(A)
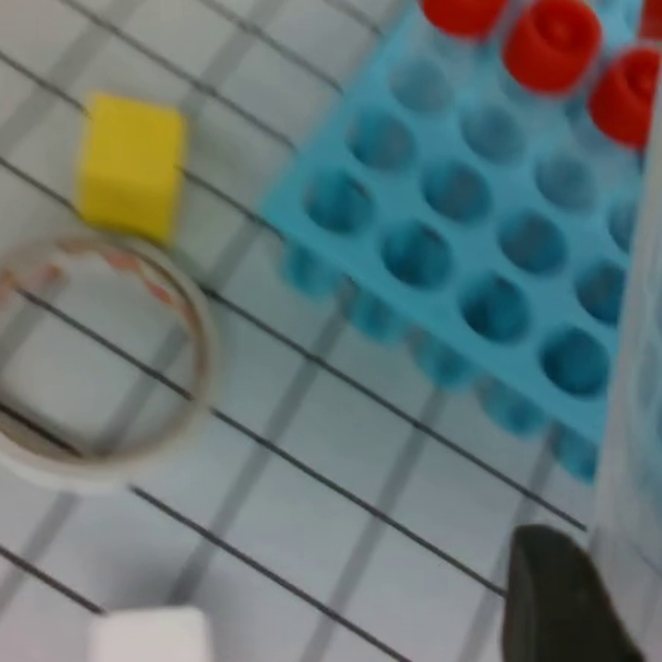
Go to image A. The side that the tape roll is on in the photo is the left.
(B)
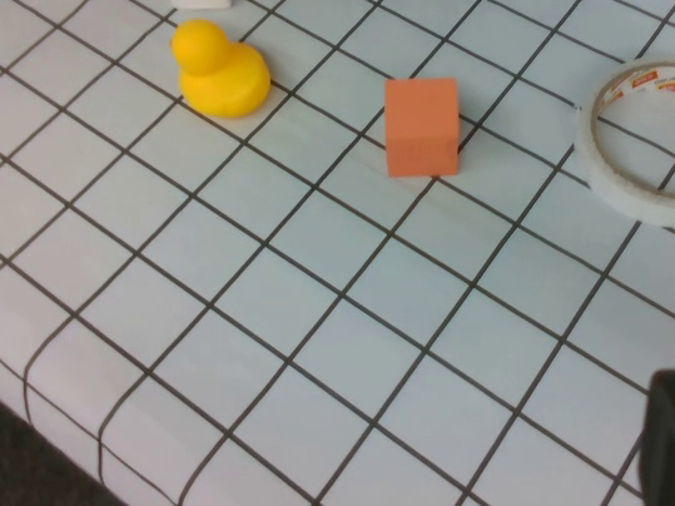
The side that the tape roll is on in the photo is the right.
